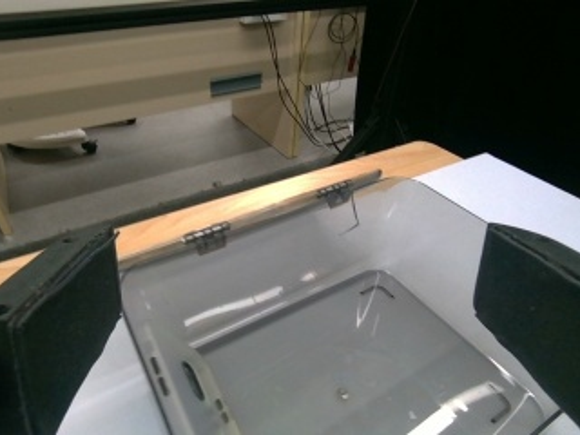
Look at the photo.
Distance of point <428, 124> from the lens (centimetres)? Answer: around 143.2 centimetres
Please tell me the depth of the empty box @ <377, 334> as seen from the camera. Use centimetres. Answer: around 31.1 centimetres
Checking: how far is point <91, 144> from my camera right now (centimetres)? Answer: around 171.4 centimetres
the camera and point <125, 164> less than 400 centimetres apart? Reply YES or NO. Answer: YES
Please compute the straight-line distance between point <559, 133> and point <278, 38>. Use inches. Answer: around 35.9 inches
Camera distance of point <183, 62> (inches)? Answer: around 50.3 inches
